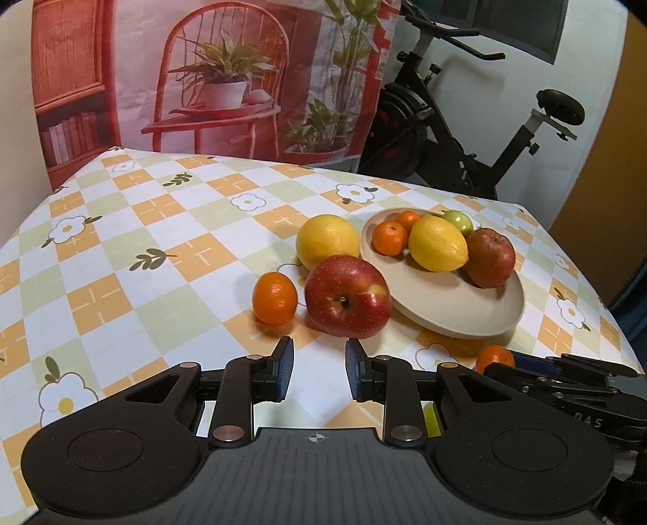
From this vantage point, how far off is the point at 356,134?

1220 millimeters

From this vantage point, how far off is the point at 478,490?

39 millimeters

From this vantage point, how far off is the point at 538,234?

460 millimeters

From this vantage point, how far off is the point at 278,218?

346 millimeters

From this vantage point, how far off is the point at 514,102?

995 millimeters

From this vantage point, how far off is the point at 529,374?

167 millimeters

